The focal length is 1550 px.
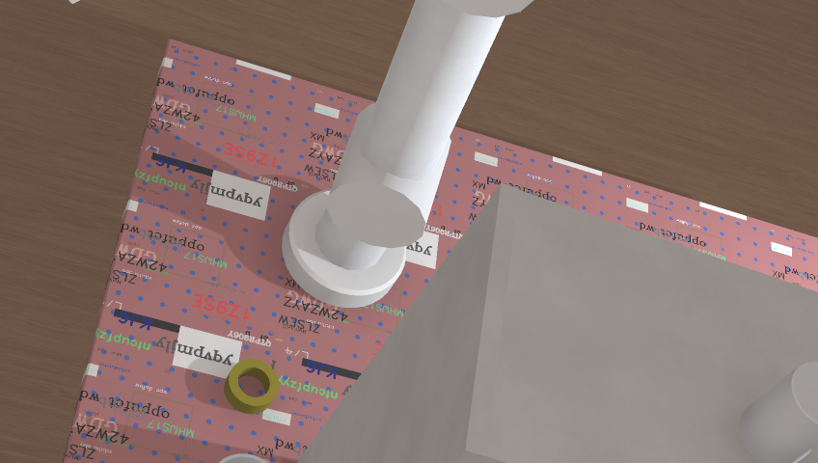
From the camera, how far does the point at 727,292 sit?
112.2cm

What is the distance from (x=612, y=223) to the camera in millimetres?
1118

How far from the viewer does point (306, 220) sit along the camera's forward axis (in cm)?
160.7

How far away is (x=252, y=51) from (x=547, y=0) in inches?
27.11

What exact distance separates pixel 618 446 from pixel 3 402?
5.075ft

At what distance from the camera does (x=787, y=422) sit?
3.332 feet

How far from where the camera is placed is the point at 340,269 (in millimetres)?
1590

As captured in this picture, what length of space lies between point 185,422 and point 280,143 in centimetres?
35.5

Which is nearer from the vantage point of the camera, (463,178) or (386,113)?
(386,113)

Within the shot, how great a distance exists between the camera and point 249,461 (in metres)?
1.369

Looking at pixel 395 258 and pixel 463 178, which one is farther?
pixel 463 178

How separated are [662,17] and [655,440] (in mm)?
2395

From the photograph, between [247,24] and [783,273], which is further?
[247,24]

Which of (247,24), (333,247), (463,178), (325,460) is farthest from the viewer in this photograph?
(247,24)

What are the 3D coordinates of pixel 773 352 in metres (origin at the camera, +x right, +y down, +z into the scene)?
(0.260, 0.086, 1.108)

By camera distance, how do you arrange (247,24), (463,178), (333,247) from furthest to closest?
(247,24), (463,178), (333,247)

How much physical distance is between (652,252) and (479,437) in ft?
0.715

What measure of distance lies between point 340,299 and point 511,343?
0.575 m

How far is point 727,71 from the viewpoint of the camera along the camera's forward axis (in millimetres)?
3306

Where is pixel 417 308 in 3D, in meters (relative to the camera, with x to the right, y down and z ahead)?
(0.006, 0.061, 1.226)

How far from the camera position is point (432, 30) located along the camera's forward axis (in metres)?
1.296

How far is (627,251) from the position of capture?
1110mm

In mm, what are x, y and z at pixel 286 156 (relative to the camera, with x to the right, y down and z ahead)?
(-133, -81, 1684)
